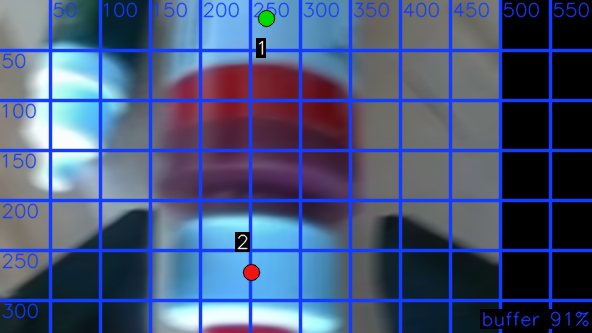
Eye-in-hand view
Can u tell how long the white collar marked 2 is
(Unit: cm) 2 cm
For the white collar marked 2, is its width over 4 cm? No
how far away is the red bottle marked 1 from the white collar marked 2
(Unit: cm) 4 cm
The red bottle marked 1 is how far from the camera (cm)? 10 cm
